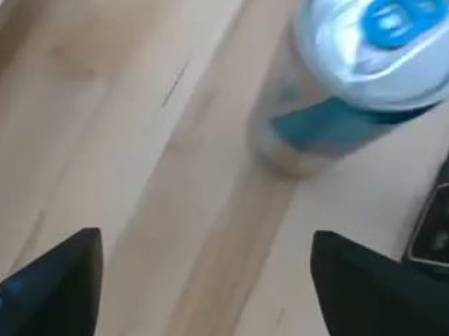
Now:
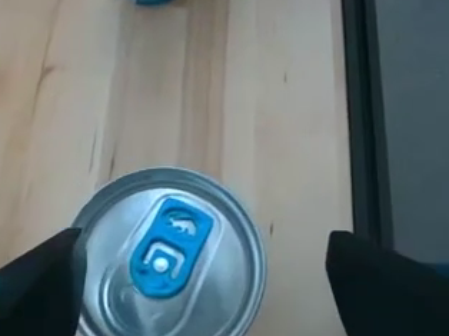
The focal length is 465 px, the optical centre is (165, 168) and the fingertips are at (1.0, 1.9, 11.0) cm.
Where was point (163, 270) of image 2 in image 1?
[387, 28]
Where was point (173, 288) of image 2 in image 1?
[391, 43]
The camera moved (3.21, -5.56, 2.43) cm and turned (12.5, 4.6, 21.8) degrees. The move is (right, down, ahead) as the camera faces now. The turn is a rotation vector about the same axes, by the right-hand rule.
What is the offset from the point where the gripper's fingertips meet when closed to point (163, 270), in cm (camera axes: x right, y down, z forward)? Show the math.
In image 1: (387, 28)
Lens distortion: small
Without the rotation = (387, 28) rotated by (-12.5, -4.6, -21.8) degrees = (290, 75)
Disparity in y = 75 - 270 = -195 px
Pixels from centre = 75 - 168 = -93 px
Depth = (focal length · move down - pixels from centre · move ahead) / disparity = (465 · (-5.56) - (-93) · 2.43) / (-195) = (-2585.4 - (-225.99)) / (-195) = -2359.41 / (-195) = 12.1 cm
Right of the camera = (x - centre x) · depth / focal length = (163 - 165) · 12.1 / 465 = -0.1 cm
Down from the camera = (y - centre y) · depth / focal length = (270 - 168) · 12.1 / 465 = 2.7 cm
Offset = (right, down, depth) - fingertips = (-0.1, 2.7, 12.1) - (1.0, 1.9, 11.0) = (-1.1, 0.8, 1.1) cm
Between the fingers? maybe
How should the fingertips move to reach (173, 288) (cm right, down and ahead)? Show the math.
In image 1: (391, 43)
Lens distortion: small
Without the rotation = (391, 43) rotated by (-12.5, -4.6, -21.8) degrees = (299, 86)
Disparity in y = 86 - 288 = -202 px
Pixels from centre = 86 - 168 = -82 px
Depth = (focal length · move down - pixels from centre · move ahead) / disparity = (465 · (-5.56) - (-82) · 2.43) / (-202) = (-2585.4 - (-199.26)) / (-202) = -2386.14 / (-202) = 11.8 cm
Right of the camera = (x - centre x) · depth / focal length = (173 - 165) · 11.8 / 465 = 0.2 cm
Down from the camera = (y - centre y) · depth / focal length = (288 - 168) · 11.8 / 465 = 3.0 cm
Offset = (right, down, depth) - fingertips = (0.2, 3.0, 11.8) - (1.0, 1.9, 11.0) = (-0.8, 1.1, 0.8) cm
Between the fingers? maybe
